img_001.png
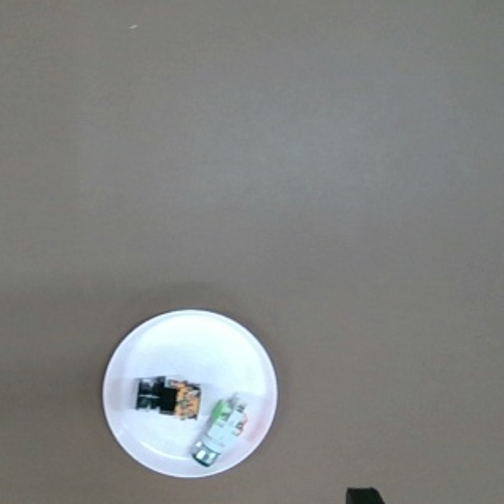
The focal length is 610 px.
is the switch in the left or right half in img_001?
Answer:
Left.
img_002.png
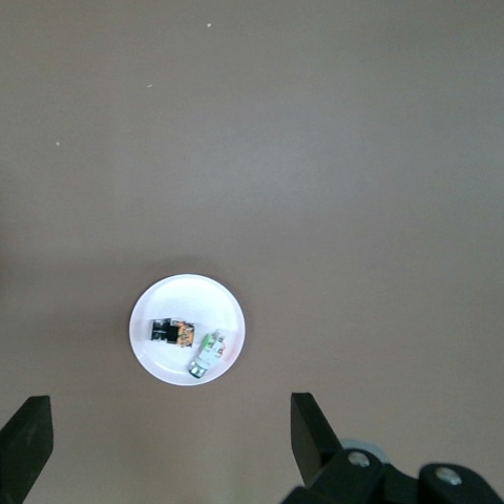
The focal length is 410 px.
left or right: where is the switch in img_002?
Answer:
Left.
